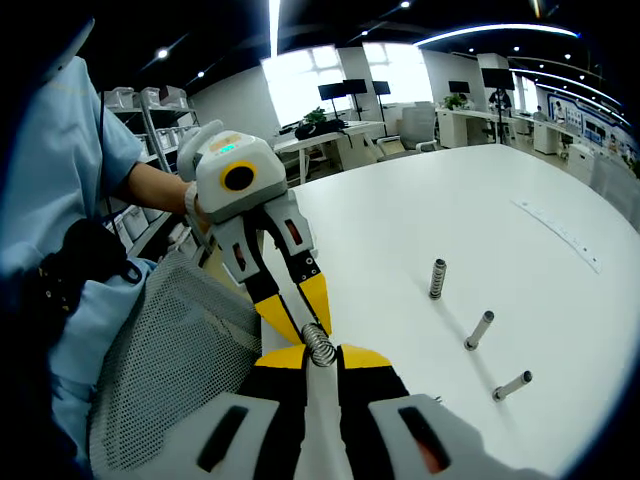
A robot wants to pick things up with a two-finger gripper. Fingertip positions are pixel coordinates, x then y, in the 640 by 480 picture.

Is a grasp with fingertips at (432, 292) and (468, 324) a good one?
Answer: No

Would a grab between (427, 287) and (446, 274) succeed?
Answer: Yes

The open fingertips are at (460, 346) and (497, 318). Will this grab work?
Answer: Yes

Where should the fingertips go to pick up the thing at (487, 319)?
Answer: [[470, 319], [488, 344]]

